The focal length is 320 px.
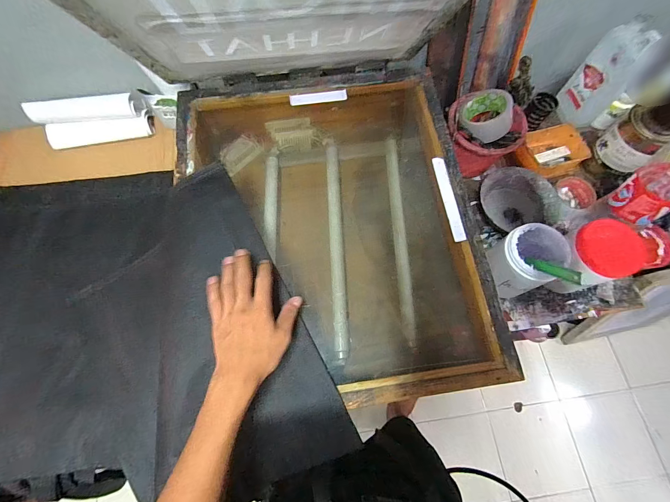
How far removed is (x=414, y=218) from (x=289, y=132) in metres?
0.326

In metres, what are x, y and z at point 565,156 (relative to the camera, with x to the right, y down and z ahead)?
(0.531, -0.219, 0.729)

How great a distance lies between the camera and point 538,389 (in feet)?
4.209

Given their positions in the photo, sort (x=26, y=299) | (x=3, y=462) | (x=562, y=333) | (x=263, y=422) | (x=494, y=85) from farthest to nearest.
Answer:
1. (x=562, y=333)
2. (x=494, y=85)
3. (x=26, y=299)
4. (x=3, y=462)
5. (x=263, y=422)

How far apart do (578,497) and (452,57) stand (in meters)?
1.522

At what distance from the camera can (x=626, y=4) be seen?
633 millimetres

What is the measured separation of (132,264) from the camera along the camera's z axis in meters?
0.622

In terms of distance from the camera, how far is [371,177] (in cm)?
67.5

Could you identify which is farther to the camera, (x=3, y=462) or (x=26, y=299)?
(x=26, y=299)

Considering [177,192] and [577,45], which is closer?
[177,192]

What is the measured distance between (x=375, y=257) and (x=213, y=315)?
1.089 feet

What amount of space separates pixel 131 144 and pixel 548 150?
0.988 m

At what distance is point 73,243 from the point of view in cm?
65.0

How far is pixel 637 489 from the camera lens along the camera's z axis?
1228mm

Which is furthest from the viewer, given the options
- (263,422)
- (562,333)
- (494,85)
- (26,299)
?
(562,333)

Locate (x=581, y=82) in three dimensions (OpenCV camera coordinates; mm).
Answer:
(562, -384, 722)

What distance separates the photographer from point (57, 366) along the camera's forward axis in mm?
569

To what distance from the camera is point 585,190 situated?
0.680m

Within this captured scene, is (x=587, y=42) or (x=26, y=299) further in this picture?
(x=587, y=42)

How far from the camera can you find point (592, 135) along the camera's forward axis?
78.2 cm

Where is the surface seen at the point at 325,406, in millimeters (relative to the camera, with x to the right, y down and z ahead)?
(-12, 214, 435)

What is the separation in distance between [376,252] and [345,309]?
0.446 feet

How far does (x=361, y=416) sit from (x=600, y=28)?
1.378 metres
